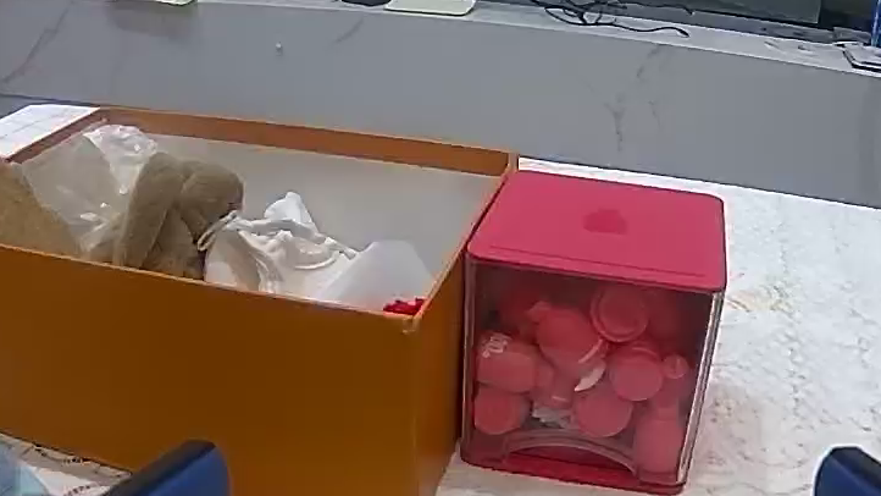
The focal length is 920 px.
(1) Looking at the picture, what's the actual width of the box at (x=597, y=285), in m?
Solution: Something like 0.109 m.
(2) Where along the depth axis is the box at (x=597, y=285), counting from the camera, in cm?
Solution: 39.1 cm.
